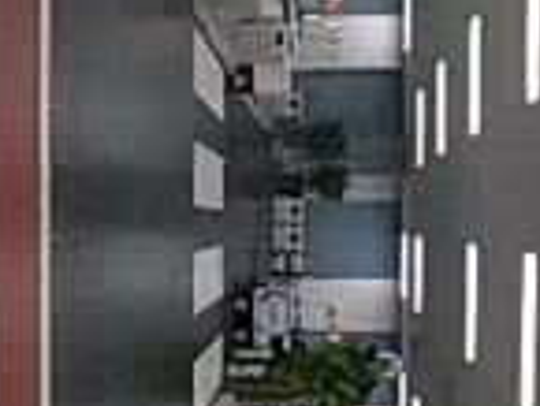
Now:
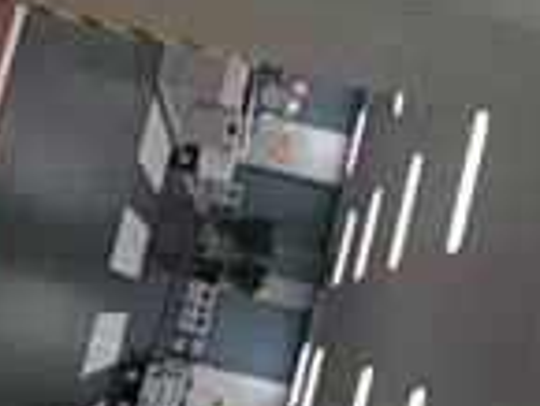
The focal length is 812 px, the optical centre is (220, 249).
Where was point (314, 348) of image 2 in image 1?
[412, 235]
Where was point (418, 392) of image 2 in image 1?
[529, 256]
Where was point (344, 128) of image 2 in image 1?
[392, 8]
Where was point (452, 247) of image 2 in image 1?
[532, 98]
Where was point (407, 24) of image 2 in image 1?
out of view
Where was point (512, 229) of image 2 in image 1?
out of view
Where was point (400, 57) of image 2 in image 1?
out of view
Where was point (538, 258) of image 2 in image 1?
out of view
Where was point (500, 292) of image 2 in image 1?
out of view
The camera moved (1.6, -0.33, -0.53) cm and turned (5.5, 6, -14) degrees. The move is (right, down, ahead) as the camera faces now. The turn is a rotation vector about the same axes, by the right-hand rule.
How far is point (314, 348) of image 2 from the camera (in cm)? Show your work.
In image 1: (412, 235)
Lens distortion: small
With the camera's turn undone = (412, 235) rotated by (-5.5, -6, 14) degrees = (314, 348)
Parallax in x = 314 - 314 = 0 px, too small to triangulate
Depth by eye ≈ 906.1 cm
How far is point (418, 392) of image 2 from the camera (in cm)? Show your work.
In image 1: (529, 256)
Lens distortion: small
With the camera's turn undone = (529, 256) rotated by (-5.5, -6, 14) degrees = (418, 395)
Parallax in y = 395 - 392 = 3 px, too small to triangulate
Depth by eye ≈ 640.9 cm
